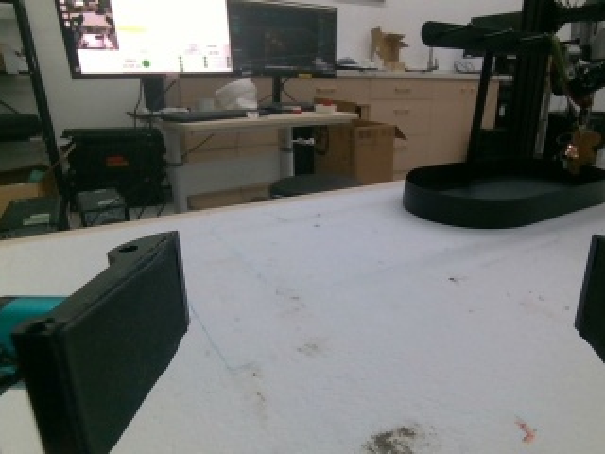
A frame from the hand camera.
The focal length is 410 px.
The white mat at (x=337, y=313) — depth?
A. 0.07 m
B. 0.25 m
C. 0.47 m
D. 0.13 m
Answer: B. 0.25 m
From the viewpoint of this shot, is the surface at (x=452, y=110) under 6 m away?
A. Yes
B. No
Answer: A. Yes
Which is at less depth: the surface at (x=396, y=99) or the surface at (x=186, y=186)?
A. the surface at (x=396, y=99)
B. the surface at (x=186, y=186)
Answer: B. the surface at (x=186, y=186)
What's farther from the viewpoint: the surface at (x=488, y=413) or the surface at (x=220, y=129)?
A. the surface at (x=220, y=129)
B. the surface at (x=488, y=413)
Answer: A. the surface at (x=220, y=129)
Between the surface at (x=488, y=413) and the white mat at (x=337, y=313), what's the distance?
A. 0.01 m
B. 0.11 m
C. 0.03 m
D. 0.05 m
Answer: B. 0.11 m
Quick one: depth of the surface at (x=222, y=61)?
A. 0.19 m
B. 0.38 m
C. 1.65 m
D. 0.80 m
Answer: C. 1.65 m
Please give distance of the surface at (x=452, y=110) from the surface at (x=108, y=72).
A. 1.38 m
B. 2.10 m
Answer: B. 2.10 m
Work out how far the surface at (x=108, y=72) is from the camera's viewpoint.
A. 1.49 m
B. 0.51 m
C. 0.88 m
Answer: A. 1.49 m
